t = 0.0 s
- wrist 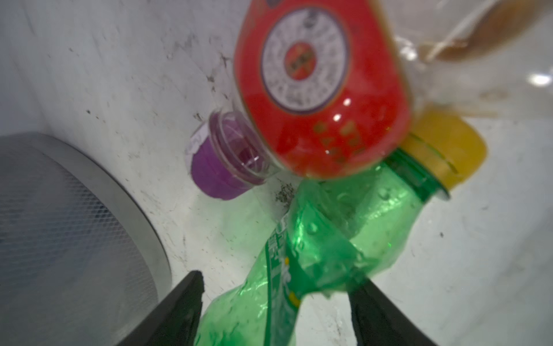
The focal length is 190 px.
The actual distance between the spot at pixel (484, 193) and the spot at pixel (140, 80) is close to 18cm.
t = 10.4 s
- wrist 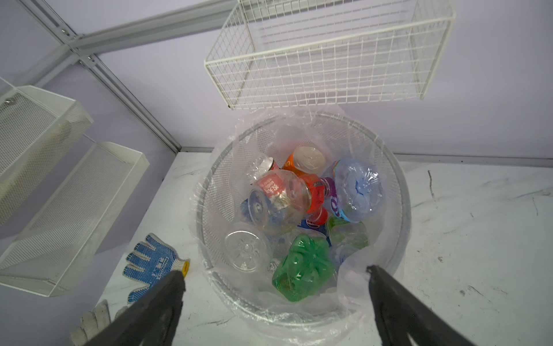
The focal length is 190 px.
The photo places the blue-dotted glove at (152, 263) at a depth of 55cm.
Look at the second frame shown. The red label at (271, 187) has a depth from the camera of 27cm.
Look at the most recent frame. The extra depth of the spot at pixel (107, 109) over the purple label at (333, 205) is 29cm.
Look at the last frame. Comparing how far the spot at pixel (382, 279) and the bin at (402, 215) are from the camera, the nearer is the spot at pixel (382, 279).
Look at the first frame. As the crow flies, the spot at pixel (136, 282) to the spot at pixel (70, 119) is 13cm.
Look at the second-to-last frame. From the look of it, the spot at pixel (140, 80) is 12cm from the camera.
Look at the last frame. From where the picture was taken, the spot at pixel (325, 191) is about 30cm away.
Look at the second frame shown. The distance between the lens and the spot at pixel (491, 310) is 34cm.
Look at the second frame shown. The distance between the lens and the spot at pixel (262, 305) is 19cm.
